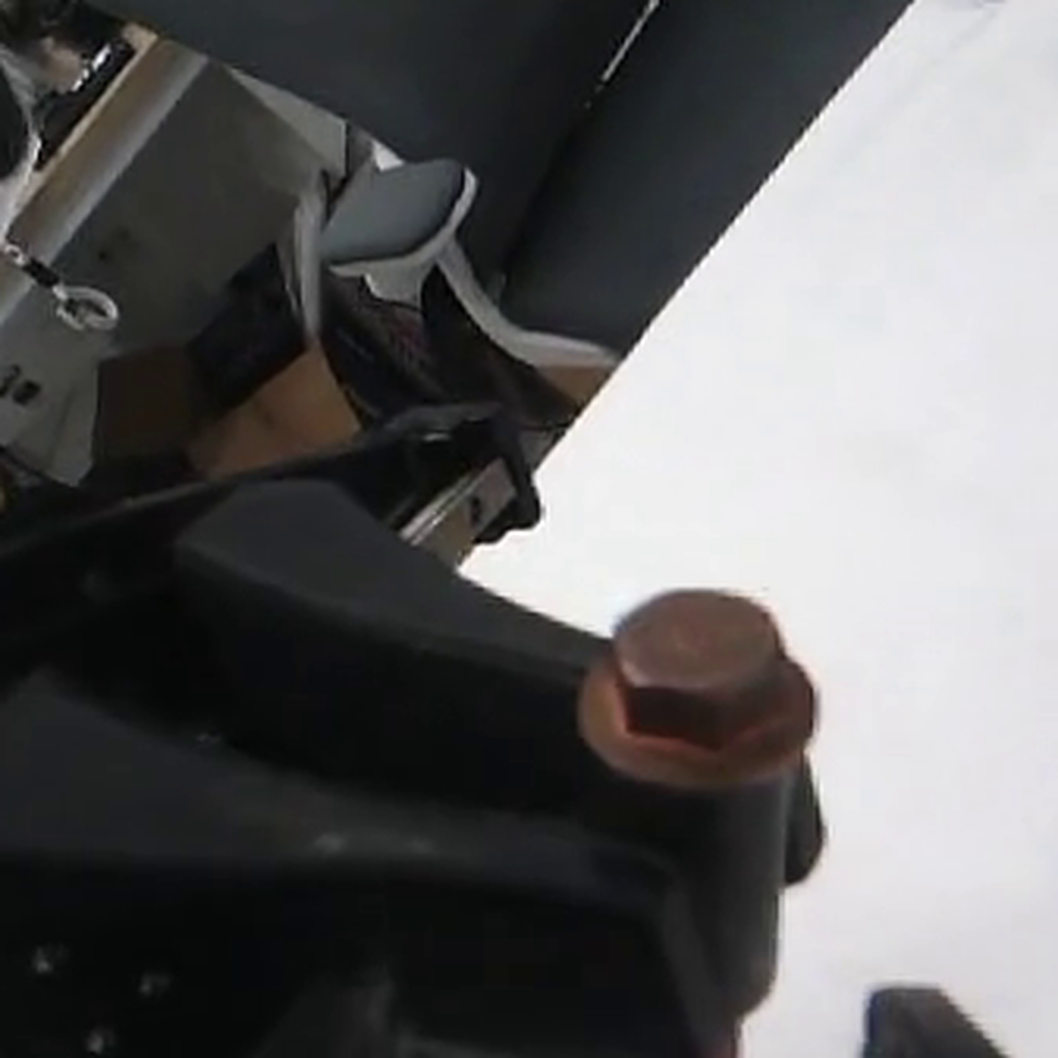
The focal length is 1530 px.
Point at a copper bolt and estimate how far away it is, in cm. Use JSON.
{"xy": [701, 704], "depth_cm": 12.3}
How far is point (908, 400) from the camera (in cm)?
58.1
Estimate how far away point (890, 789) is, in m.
0.50
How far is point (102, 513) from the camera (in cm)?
18.0
